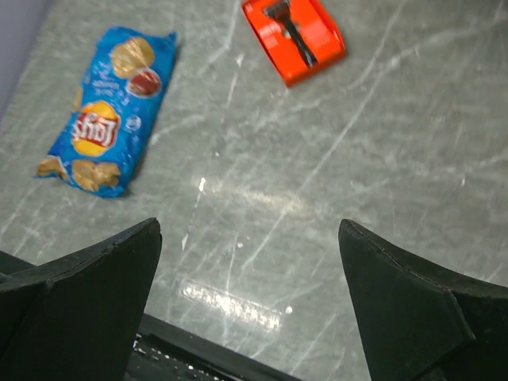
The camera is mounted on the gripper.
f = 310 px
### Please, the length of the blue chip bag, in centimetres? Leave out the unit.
27.7

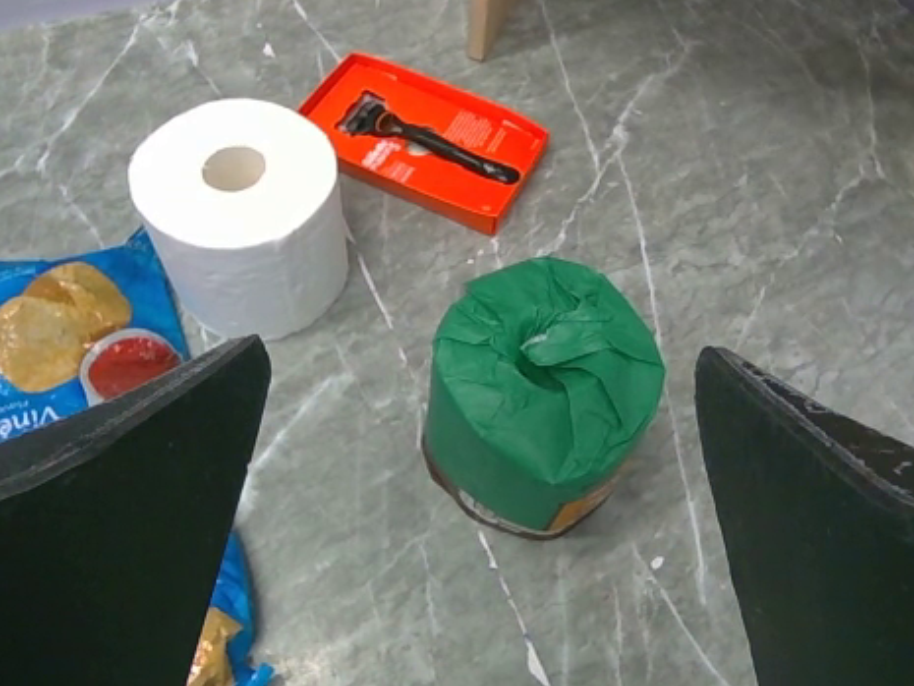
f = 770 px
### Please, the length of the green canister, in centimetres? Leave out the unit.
15.0

